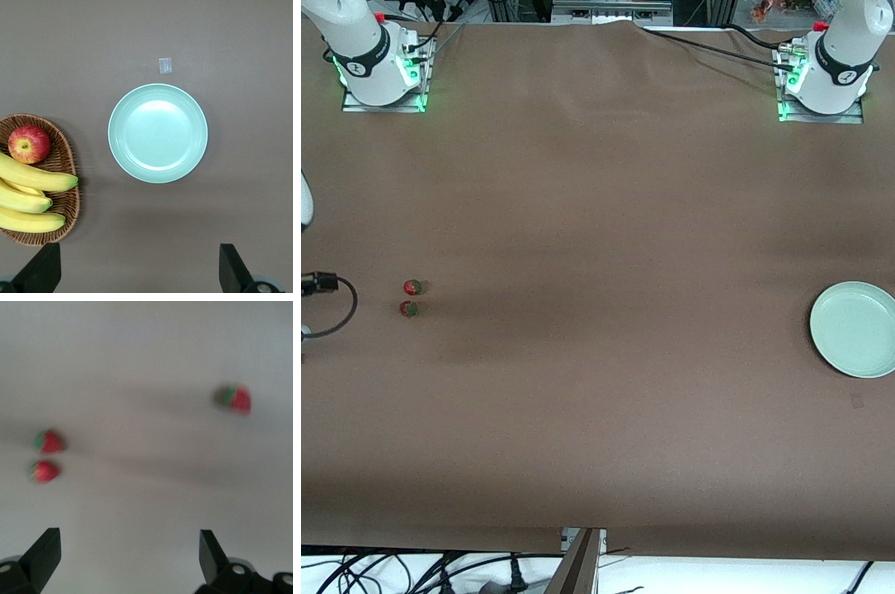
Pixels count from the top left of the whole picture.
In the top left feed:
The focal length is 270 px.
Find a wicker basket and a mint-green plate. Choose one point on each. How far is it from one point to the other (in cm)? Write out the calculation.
Wicker basket: pixel (65, 165), depth: about 56.1 cm
Mint-green plate: pixel (157, 132), depth: about 55.2 cm
Difference in the image plane: about 20.4 cm
Depth difference = 56.1 - 55.2 = 0.9 cm
Straight-line distance = sqrt(difference in the image plane^2 + depth difference^2) = sqrt(20.4^2 + 0.9^2) = 20.4 cm
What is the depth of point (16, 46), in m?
0.557
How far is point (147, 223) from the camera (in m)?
0.577
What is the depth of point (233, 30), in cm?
52.8
